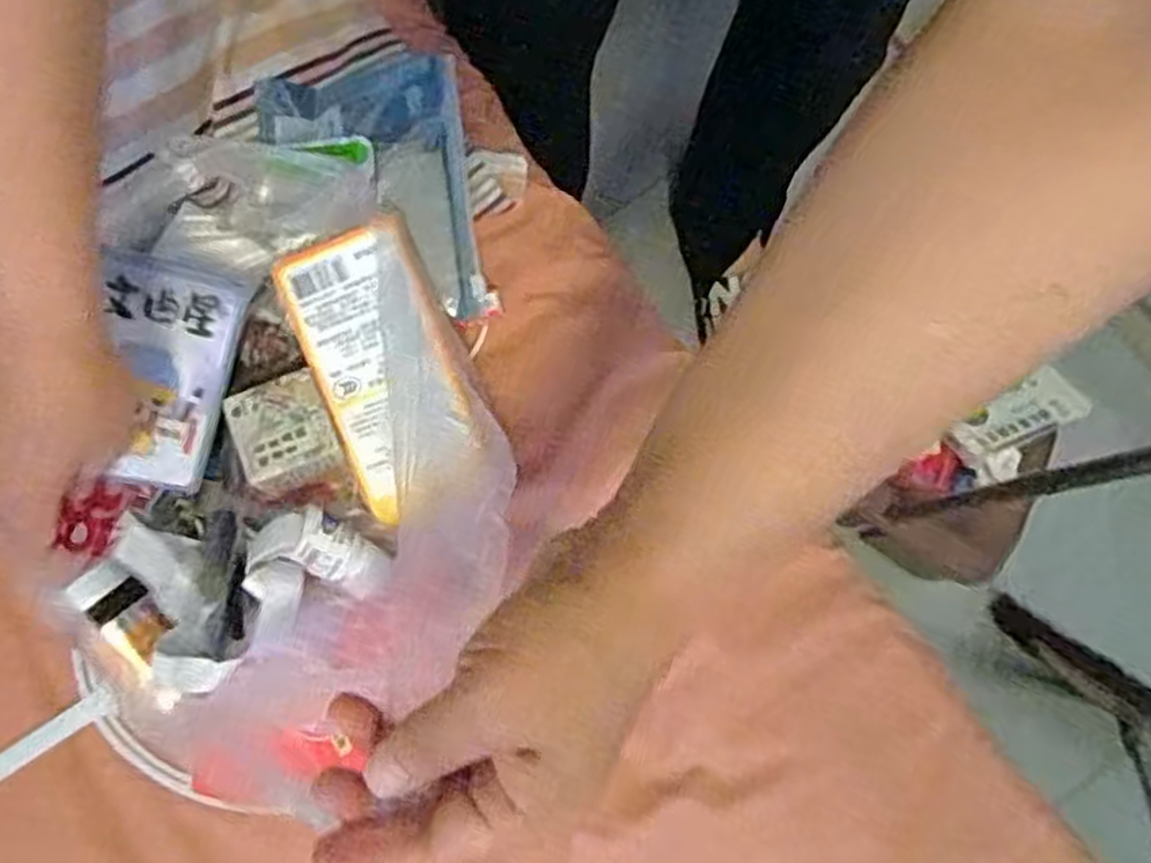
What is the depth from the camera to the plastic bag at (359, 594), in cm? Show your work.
Opposite edges: (333, 140), (281, 812)
Actual size across the line of sight ≈ 35.8 cm
Size in the image = sqrt((333 - 281)^2 + (812 - 140)^2) = 674 px
Focal length ≈ 900 px
Distance from the camera = focal length * actual size / size in the image = 900 * 35.8 / 674 = 47.8 cm
